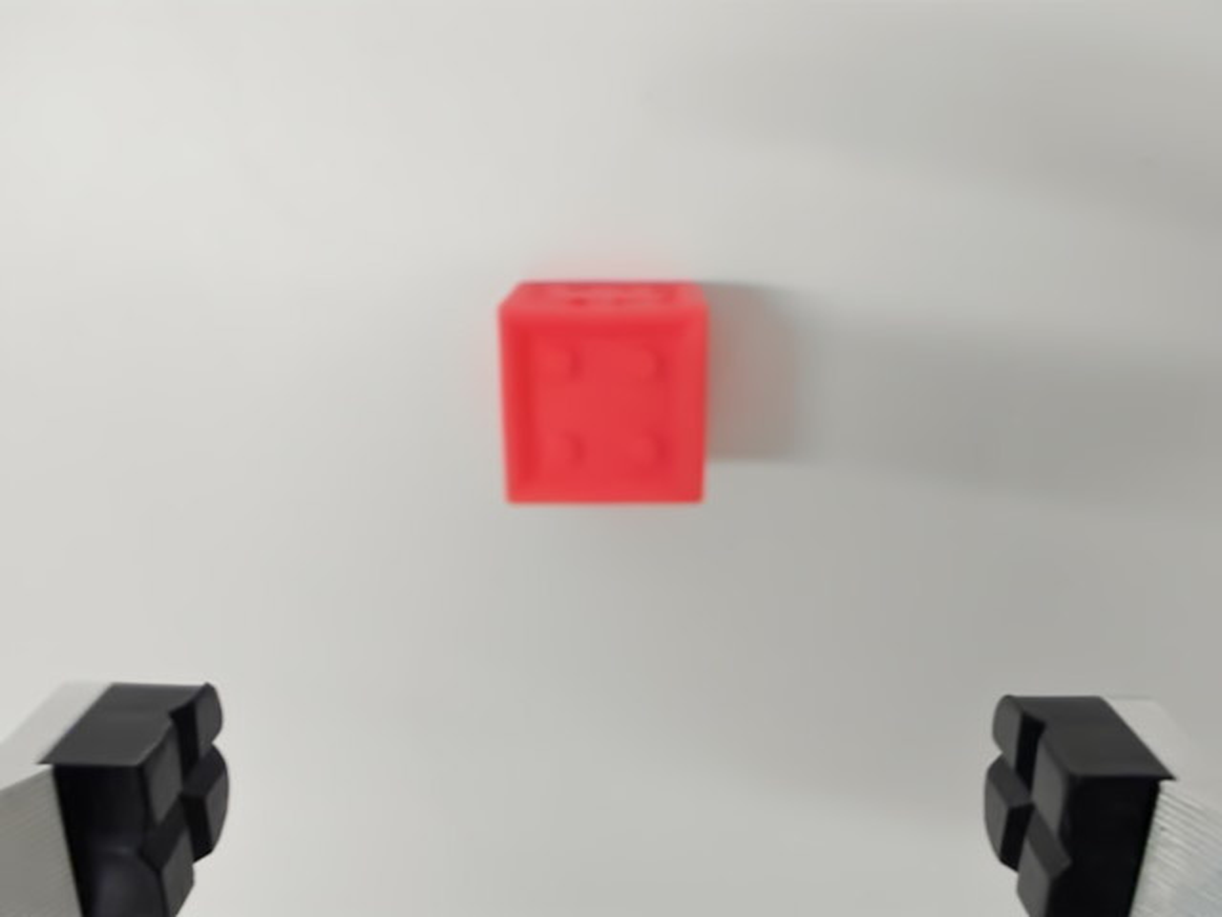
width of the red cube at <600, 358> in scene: 5.3 cm
